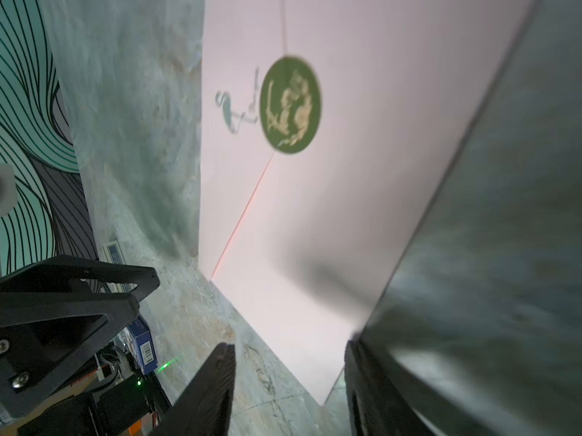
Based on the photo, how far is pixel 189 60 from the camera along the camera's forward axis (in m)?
0.123

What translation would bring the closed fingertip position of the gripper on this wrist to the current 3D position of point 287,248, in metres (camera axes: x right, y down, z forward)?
(0.000, -0.037, 0.012)

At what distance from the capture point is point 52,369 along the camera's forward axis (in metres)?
0.147

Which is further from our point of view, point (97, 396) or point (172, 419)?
point (97, 396)

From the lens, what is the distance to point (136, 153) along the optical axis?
0.207 m

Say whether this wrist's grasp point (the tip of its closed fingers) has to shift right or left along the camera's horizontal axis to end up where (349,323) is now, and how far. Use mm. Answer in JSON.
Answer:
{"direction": "right", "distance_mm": 24}

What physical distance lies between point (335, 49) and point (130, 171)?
0.229 meters

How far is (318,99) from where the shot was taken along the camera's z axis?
79 millimetres

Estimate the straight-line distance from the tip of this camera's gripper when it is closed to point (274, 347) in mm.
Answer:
42

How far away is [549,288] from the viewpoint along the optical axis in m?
0.055

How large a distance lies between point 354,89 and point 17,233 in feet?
2.086

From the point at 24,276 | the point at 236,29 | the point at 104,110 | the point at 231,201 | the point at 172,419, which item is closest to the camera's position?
the point at 172,419

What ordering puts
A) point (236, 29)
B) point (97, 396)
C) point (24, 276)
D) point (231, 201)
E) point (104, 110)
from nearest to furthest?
point (236, 29) < point (231, 201) < point (24, 276) < point (104, 110) < point (97, 396)

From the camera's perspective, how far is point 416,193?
0.067m

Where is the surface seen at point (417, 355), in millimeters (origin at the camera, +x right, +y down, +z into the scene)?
(40, 41, 79)

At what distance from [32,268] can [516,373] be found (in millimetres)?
278

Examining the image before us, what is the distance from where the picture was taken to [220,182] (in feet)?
0.427

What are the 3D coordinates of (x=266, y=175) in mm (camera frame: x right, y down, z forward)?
(-11, -17, 105)

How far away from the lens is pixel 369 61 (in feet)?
0.216

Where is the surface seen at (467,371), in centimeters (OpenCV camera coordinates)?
(5.0, 4.0, 7.1)

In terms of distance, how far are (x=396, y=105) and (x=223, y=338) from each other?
0.574ft

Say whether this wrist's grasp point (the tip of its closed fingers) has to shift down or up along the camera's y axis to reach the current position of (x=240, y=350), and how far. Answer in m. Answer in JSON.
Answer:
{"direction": "down", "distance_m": 0.032}

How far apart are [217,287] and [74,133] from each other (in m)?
0.391

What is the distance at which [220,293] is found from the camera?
162 mm

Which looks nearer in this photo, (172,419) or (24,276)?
(172,419)

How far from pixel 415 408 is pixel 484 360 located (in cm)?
3.2

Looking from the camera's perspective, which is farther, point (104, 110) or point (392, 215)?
point (104, 110)
